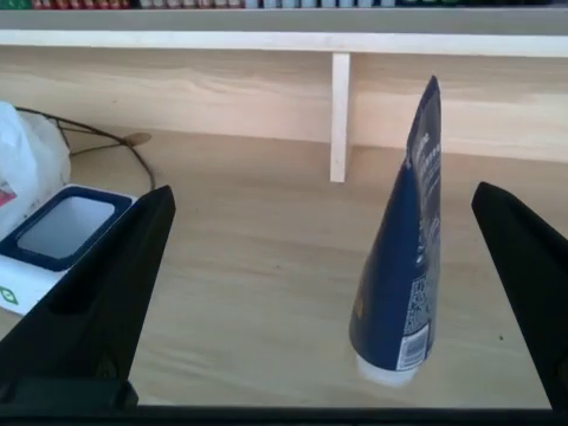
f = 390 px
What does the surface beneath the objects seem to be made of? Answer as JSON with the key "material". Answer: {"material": "wood"}
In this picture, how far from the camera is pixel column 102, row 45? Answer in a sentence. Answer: Its depth is about 506 millimeters.
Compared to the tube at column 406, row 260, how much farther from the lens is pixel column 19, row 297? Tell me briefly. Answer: Close to 145 millimeters.
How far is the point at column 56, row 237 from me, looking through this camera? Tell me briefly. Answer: About 351 millimeters.
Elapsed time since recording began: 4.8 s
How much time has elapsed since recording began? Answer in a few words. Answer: 4.8 seconds
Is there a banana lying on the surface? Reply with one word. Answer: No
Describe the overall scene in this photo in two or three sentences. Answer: A dark blue tube stands on its white cap on a light wooden surface, between two black gripper fingers. To the left are a white and dark blue item with a rounded rectangular panel, a white plastic bag and a thin dark cord or wire. A pale ledge runs across the back, with a row of small colorful items along the top edge of the view.
